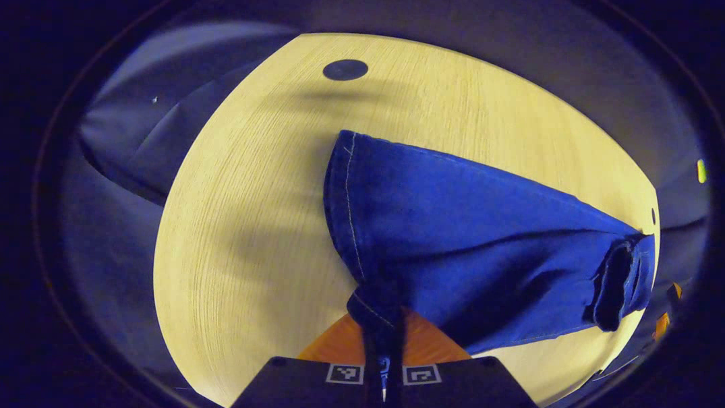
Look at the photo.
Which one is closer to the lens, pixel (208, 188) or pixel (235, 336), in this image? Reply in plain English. Pixel (235, 336) is closer to the camera.
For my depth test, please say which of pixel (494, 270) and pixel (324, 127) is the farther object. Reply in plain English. Pixel (324, 127) sits farther back.
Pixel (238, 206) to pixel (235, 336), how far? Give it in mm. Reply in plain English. About 138 mm apart.
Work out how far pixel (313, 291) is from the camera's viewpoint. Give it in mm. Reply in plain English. It's roughly 150 mm from the lens.
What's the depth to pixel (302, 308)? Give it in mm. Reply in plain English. Around 146 mm.
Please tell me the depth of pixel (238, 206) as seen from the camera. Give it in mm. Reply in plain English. Estimated at 170 mm.
